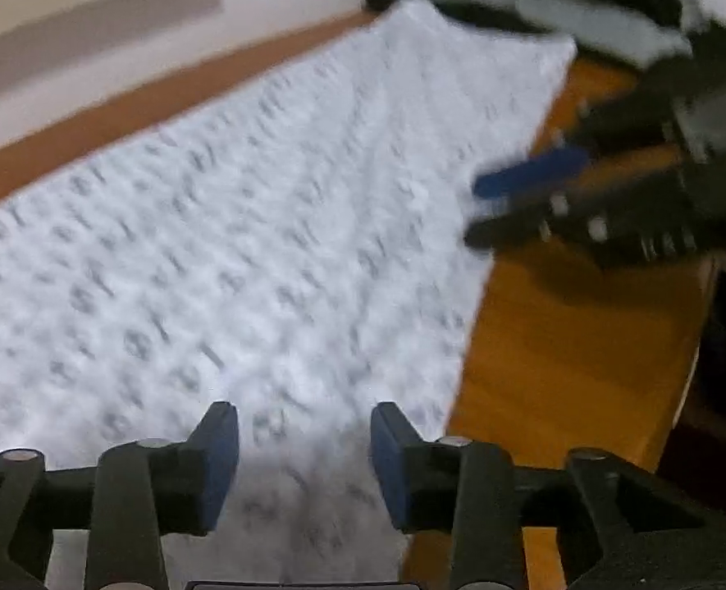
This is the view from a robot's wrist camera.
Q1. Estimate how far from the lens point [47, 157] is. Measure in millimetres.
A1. Close to 351 millimetres.

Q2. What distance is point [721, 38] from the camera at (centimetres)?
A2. Approximately 58.4 centimetres.

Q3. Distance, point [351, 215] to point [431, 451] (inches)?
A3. Roughly 7.7 inches in a straight line.

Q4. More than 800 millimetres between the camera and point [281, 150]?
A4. no

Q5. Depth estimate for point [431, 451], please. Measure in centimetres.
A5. Close to 10.3 centimetres.

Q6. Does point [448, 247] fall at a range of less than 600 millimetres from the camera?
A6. yes

